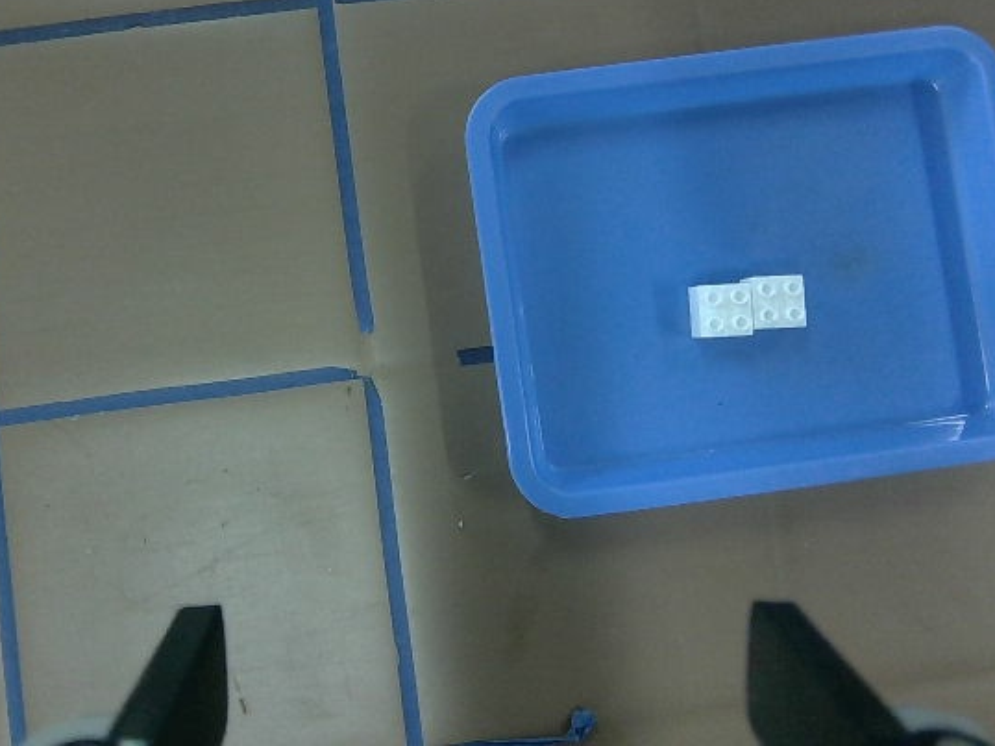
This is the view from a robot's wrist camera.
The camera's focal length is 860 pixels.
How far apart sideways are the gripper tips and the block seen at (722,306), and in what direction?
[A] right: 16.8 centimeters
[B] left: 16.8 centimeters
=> [A] right: 16.8 centimeters
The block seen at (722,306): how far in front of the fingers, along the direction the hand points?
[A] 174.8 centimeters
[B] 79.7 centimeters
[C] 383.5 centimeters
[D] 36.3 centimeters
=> [D] 36.3 centimeters
